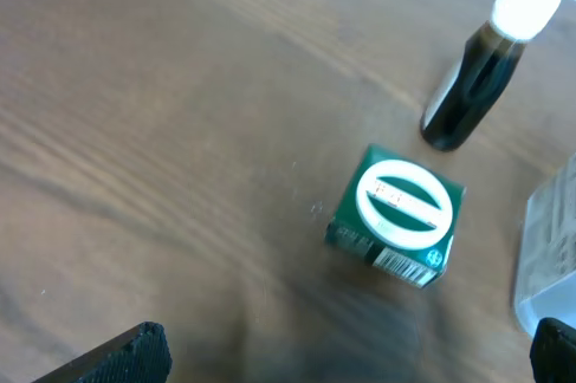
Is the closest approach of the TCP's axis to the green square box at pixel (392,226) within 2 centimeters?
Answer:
no
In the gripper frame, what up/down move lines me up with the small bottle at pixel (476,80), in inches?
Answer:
1.5 inches up
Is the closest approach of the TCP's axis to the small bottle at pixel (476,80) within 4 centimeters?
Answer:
no
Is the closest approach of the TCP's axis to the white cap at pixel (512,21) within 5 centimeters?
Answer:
no
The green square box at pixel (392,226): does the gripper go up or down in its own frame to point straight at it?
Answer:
down
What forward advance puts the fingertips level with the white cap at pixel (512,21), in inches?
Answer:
6.0 inches
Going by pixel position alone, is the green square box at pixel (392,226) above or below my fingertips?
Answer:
above
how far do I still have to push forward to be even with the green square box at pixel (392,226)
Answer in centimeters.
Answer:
10.8 centimeters
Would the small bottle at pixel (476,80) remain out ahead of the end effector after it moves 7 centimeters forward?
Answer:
yes
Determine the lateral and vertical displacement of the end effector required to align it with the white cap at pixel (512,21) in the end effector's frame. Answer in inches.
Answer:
3.6 inches right and 2.8 inches up
